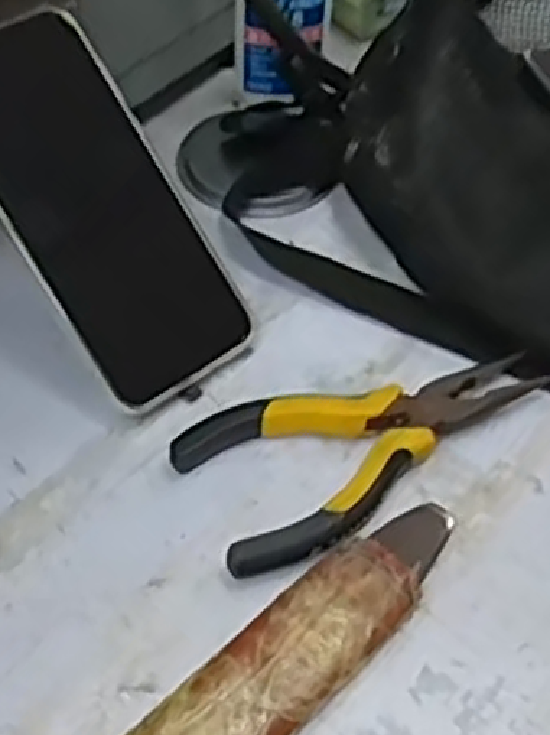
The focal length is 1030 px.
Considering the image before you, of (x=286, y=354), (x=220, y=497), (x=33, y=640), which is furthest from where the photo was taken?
(x=286, y=354)

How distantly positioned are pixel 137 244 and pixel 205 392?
68 millimetres

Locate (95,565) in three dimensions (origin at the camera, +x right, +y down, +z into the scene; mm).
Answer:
(-69, 76, 384)

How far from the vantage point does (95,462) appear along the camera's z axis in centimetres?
41.3

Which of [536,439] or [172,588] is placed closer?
[172,588]

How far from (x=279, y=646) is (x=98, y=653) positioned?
2.62 inches

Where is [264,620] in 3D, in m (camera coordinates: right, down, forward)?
(-0.004, 0.089, 0.354)

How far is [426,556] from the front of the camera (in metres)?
0.379

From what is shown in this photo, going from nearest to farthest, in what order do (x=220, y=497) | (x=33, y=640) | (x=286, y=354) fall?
(x=33, y=640)
(x=220, y=497)
(x=286, y=354)

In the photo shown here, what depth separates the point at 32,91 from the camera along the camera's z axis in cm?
43.0

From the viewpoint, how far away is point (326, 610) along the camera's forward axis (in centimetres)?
35.8

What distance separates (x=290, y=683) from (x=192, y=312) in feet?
0.552

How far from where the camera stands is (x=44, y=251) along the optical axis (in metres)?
0.417

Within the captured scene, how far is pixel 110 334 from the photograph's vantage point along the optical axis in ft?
1.383

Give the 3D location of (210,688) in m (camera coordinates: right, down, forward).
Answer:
(-0.022, 0.108, 0.335)

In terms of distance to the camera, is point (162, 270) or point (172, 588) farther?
point (162, 270)

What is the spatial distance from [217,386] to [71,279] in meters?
0.076

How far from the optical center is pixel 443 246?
0.458 m

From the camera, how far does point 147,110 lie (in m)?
0.547

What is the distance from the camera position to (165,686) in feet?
1.149

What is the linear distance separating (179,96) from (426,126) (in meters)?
0.147

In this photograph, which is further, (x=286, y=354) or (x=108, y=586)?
(x=286, y=354)

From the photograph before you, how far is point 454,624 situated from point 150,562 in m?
0.116
